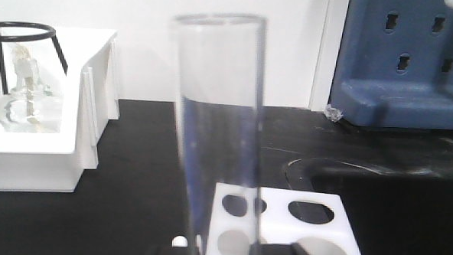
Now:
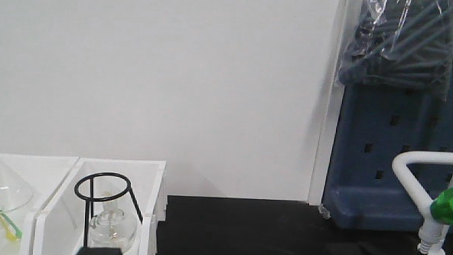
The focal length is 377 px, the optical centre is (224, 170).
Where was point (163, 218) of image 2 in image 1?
[114, 115]
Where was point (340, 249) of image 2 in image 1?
on the gripper
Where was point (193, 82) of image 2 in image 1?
out of view
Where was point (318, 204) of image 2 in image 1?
[323, 108]
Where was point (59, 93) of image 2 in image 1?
out of view
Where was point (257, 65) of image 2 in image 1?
out of view
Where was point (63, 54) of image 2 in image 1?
out of view
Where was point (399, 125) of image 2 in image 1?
out of view
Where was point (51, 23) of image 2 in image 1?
out of view
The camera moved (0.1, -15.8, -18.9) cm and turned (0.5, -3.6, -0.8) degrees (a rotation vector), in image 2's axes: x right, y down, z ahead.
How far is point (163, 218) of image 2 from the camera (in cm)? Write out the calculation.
In image 1: (114, 115)
Lens distortion: small
Corrected for the turn = (114, 115) rotated by (-0.5, 3.6, 0.8) degrees = (140, 118)
Parallax in y = 118 - 218 = -100 px
Pixels from centre = 118 - 170 = -52 px
Depth = (focal length * move down - pixels from centre * move ahead) / parallax = (377 * (-15.8) - (-52) * (-18.9)) / (-100) = (-5956.6 - 982.8) / (-100) = -6939.4 / (-100) = 69.4 cm
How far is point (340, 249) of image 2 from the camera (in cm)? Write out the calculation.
In image 1: it moves with the camera, so can't triangulate
Depth by eye ~ 10.8 cm
